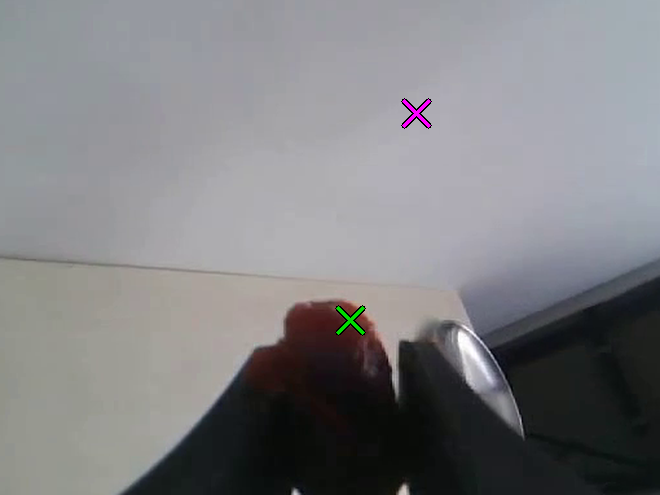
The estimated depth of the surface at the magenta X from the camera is forty-four centimetres.
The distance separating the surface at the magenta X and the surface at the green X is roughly thirty-four centimetres.
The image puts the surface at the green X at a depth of eleven centimetres.
